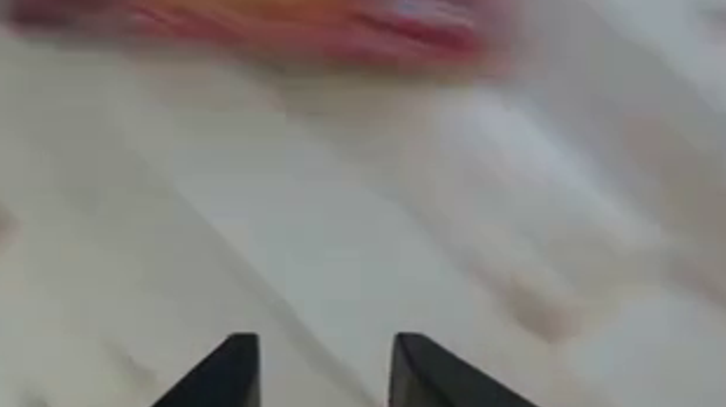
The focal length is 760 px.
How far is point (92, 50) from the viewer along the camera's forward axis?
0.24 metres

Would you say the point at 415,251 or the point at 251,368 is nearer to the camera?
the point at 251,368

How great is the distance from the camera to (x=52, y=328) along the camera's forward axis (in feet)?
0.73

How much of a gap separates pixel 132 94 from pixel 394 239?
9.6 cm

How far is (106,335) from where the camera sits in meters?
0.22

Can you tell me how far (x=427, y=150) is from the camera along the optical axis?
22.9 cm

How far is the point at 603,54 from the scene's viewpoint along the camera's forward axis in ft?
0.76

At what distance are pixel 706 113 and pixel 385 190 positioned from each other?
9.1cm

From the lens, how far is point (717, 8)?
232 millimetres

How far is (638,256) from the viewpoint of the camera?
0.22m

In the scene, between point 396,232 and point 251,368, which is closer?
point 251,368

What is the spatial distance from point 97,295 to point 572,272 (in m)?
0.14

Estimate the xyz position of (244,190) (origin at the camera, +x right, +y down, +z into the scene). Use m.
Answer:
(-0.037, -0.004, 0.229)

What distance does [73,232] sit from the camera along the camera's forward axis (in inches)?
9.03

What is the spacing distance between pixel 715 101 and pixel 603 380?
84 mm

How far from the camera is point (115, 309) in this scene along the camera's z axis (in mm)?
224

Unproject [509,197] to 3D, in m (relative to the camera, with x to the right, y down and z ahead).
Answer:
(0.041, -0.001, 0.225)

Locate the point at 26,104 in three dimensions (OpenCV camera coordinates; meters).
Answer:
(-0.112, -0.033, 0.238)

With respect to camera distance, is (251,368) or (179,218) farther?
(179,218)

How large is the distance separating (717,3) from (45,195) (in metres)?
0.21

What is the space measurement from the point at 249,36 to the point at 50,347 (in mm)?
117
